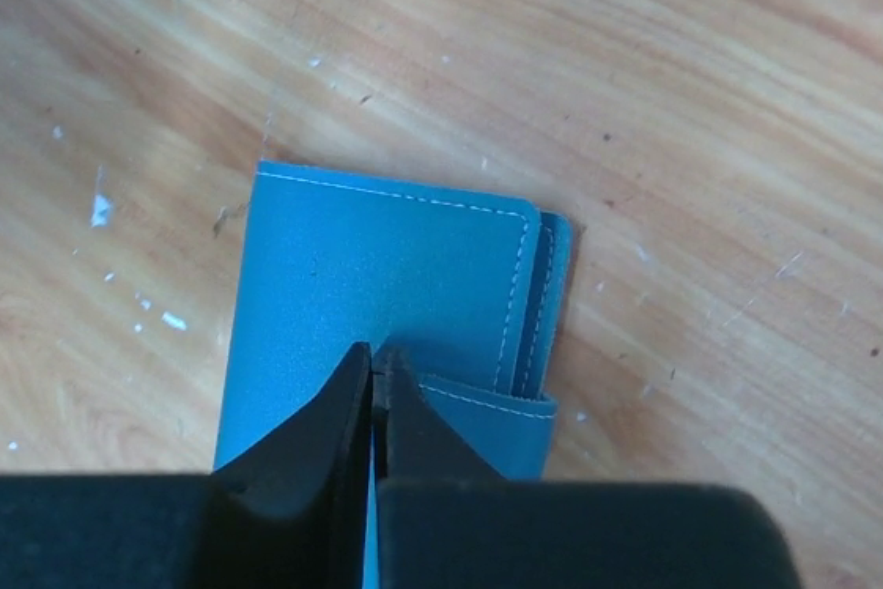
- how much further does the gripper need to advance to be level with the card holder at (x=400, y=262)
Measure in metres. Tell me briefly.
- 0.021 m more.
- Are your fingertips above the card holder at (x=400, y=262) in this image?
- No.
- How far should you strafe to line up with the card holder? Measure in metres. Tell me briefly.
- From here, 0.005 m right.
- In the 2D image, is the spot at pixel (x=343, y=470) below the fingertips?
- Yes.
